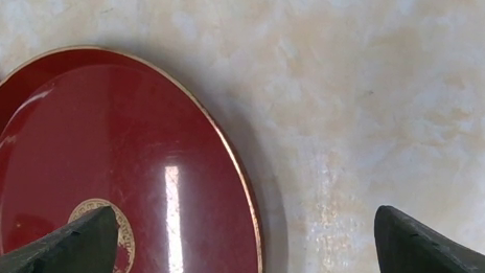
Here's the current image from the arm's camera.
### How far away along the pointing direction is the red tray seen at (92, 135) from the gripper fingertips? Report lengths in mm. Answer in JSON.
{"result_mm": 162}

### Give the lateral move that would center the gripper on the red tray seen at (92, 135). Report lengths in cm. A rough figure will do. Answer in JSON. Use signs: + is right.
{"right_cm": -13}

